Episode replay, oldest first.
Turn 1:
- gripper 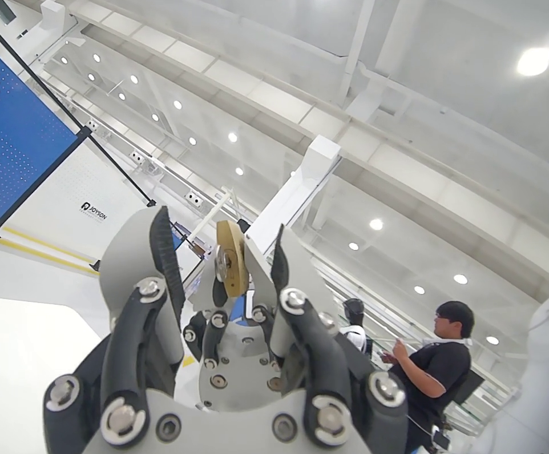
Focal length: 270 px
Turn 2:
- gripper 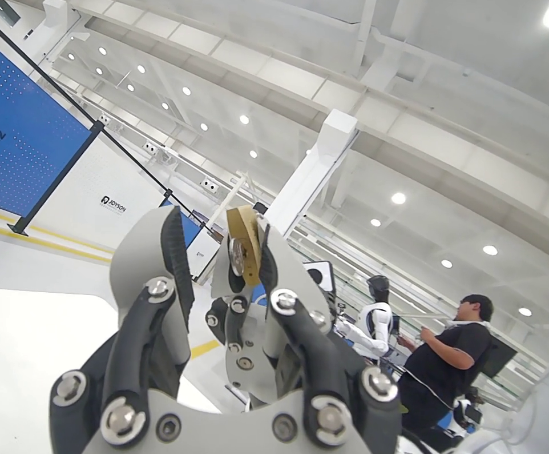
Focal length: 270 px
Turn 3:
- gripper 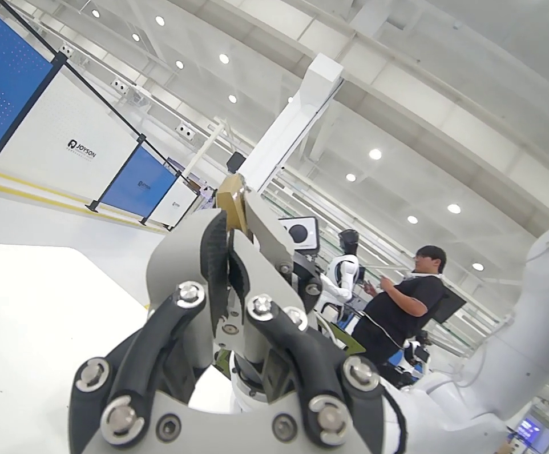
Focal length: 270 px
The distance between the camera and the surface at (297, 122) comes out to 377 cm.
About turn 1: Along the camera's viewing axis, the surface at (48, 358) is 40 cm out.
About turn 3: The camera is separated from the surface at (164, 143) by 592 cm.
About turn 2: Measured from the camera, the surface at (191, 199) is 688 cm away.
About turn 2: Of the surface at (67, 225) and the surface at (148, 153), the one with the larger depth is the surface at (148, 153).
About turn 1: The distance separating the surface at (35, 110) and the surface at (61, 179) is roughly 66 cm.
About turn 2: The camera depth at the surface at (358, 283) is 682 cm.
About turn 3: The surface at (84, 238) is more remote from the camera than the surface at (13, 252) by 183 cm.
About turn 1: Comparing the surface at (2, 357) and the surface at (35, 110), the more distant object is the surface at (35, 110).
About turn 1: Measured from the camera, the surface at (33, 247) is 221 cm away.
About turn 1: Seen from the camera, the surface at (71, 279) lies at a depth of 228 cm.
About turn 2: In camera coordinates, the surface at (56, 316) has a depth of 45 cm.
